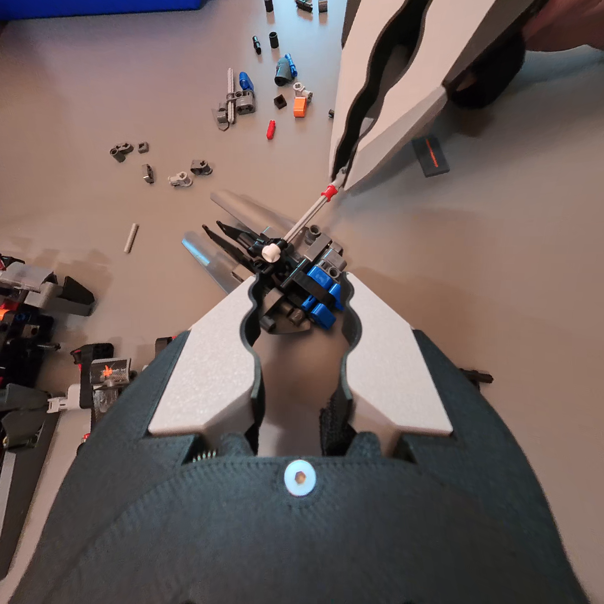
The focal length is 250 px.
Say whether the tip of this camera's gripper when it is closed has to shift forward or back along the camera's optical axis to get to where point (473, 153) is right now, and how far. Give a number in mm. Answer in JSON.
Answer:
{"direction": "forward", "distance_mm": 27}

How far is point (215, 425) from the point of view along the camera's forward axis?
6.3 centimetres

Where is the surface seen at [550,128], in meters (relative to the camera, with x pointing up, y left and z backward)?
(0.121, -0.173, -0.176)

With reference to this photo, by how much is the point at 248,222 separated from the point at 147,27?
10.43 inches

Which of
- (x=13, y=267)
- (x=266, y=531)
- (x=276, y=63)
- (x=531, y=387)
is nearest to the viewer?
(x=266, y=531)

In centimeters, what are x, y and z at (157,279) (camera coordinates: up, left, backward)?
(1.6, 10.4, -18.3)

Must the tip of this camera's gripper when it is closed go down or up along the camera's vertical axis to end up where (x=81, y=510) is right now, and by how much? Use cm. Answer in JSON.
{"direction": "down", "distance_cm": 5.5}

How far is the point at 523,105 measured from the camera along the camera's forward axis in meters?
0.183

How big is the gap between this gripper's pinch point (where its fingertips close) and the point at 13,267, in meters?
0.186

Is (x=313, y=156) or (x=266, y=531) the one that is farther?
(x=313, y=156)

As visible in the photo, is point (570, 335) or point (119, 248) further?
point (119, 248)

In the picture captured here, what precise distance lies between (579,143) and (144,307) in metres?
0.318

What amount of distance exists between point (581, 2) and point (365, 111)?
106 mm

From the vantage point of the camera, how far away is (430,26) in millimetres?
113

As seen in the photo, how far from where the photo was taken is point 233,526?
43mm

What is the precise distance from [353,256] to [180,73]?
23.8 centimetres

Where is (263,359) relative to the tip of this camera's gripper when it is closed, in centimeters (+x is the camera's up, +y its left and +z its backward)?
(-5.2, 2.5, -0.9)

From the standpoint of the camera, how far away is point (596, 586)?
0.116m

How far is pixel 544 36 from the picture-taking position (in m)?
0.150

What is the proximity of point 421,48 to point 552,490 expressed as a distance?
0.730ft

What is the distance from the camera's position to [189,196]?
19.8 cm

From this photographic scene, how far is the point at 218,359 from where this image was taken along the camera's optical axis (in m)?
0.080

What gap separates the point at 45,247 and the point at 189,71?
7.79 inches

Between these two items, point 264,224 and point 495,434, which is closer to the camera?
point 495,434

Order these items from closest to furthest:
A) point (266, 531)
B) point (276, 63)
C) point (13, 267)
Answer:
point (266, 531), point (13, 267), point (276, 63)

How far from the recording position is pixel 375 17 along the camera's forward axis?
0.408ft

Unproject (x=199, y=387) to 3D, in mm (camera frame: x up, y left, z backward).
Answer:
(-24, 29, -72)
